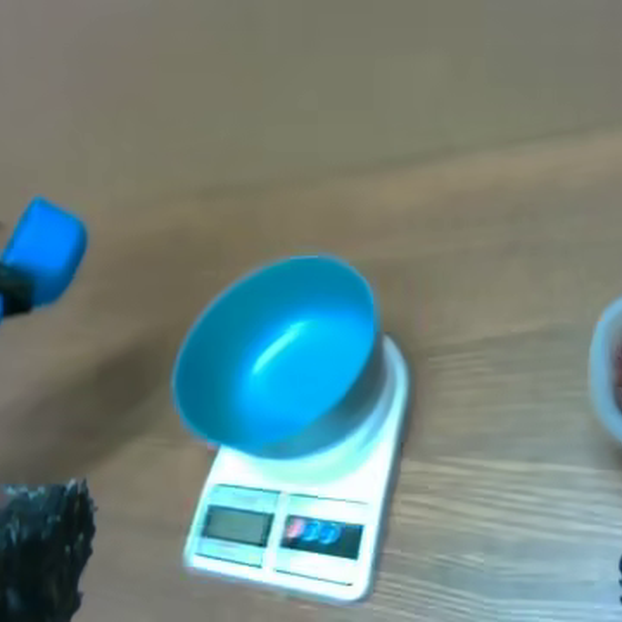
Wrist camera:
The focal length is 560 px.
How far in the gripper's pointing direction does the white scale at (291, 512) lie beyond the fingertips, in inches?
9.6 inches
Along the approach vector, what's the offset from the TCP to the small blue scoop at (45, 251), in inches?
13.4 inches
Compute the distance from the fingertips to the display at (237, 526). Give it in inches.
14.6 inches
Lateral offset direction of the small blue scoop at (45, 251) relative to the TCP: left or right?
left
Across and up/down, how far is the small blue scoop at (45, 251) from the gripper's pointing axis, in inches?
left by 10.0 inches; down by 2.7 inches
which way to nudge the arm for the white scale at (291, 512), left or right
left
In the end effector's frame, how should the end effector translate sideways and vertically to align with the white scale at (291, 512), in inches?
left by 2.3 inches; down by 9.4 inches
